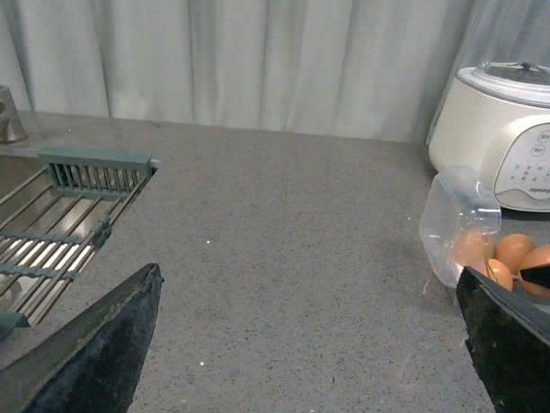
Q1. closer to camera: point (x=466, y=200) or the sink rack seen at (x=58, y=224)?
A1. Point (x=466, y=200)

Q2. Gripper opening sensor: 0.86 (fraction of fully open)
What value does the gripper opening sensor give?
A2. 0.86 of fully open

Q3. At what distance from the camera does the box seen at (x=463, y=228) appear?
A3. 13.3 inches

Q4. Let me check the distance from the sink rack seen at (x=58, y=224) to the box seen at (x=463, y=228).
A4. 22.8 inches

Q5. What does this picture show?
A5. A speckled grey counter with a rack over a sink on the left, and a white cooker, a clear plastic container and some eggs on the right, seen between two dark gripper fingers.

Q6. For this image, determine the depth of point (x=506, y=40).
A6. 21.5 inches

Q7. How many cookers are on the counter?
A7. There is one cooker.

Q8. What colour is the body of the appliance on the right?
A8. White

